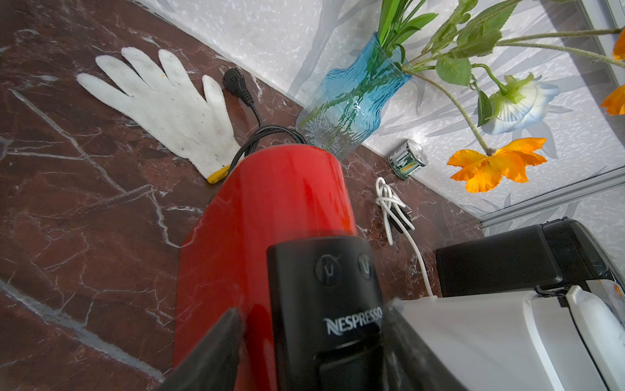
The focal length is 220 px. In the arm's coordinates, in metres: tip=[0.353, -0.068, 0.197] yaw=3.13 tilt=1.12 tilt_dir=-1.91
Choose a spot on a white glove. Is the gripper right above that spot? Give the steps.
White glove: pixel (185, 121)
Spot straight below the gripper: (311, 318)
Error right in the image ≈ -0.091 m
Error up in the image ≈ 0.233 m
Image right, in the arm's axes = (cos(yaw), sin(yaw)) = (cos(3.13), sin(3.13)) = (-1.000, 0.012)
Image up, in the arm's axes = (-sin(yaw), cos(yaw)) = (-0.012, -1.000)
Move = error right · image right + error up · image up = -0.091 · (-1.000, 0.012) + 0.233 · (-0.012, -1.000) = (0.088, -0.234) m
Goal = tip + move = (0.353, -0.068) + (0.088, -0.234) = (0.441, -0.302) m
Length of the move = √(0.088² + (-0.234)²) = 0.250 m
Lined up (within 0.02 m)? 0.250 ≥ 0.02, so no
